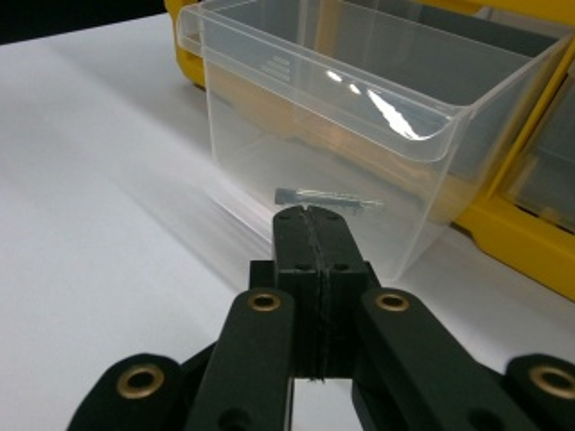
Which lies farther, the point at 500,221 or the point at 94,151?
the point at 94,151

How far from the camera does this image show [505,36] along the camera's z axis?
0.166m

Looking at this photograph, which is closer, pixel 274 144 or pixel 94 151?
pixel 274 144

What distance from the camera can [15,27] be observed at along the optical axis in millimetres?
392

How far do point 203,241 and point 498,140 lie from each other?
14.3 cm

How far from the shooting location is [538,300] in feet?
0.619

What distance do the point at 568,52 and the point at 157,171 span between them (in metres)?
0.212

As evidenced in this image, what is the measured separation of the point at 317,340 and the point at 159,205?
164 millimetres

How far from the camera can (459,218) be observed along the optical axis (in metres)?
0.209

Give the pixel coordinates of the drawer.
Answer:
(324, 115)

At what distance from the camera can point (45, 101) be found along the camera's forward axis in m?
0.297

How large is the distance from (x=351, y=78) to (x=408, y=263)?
3.05 inches

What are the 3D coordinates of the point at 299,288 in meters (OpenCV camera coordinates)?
(0.002, 0.014, 0.077)

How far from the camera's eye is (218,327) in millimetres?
165

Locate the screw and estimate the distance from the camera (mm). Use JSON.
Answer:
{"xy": [327, 198], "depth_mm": 160}

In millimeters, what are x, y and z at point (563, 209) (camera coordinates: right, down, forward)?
(129, -3, 188)

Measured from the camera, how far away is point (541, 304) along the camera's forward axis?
0.188 m

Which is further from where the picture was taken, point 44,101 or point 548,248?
point 44,101

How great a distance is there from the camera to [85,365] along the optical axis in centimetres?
14.8
